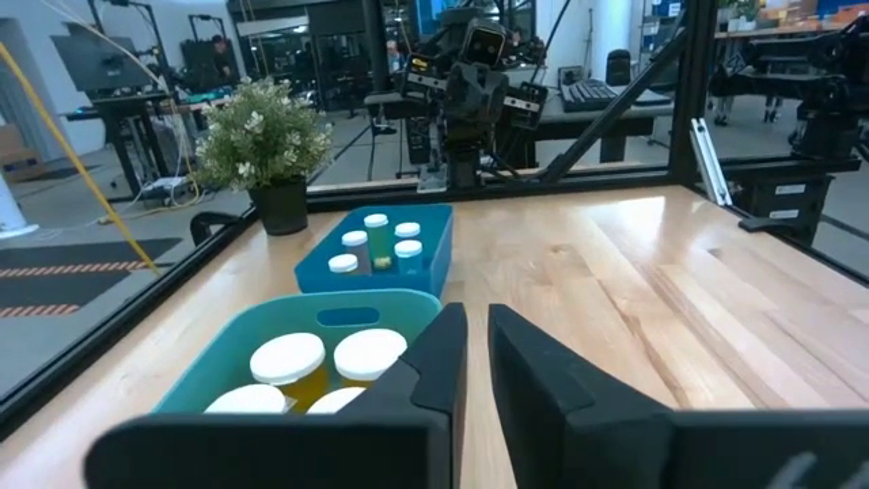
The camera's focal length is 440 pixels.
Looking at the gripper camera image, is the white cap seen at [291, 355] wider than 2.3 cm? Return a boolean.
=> true
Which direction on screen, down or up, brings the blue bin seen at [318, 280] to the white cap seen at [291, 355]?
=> down
